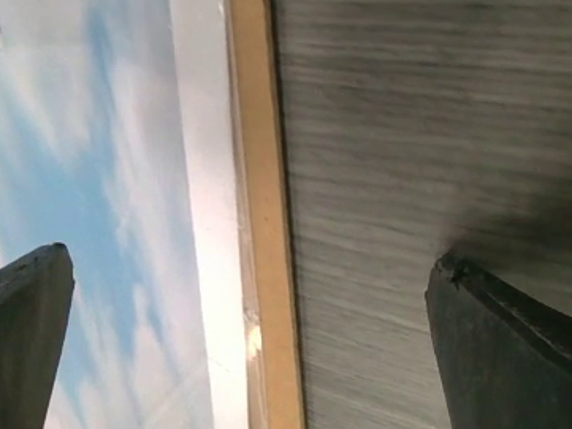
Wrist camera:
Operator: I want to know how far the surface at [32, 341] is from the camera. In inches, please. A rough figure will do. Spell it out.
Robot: five inches
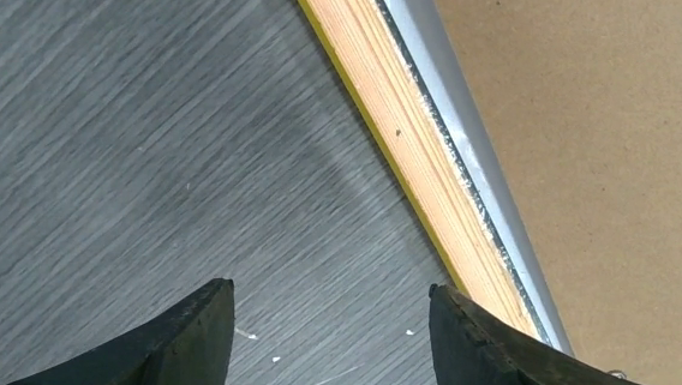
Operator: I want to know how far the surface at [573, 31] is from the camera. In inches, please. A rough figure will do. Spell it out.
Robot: seven inches
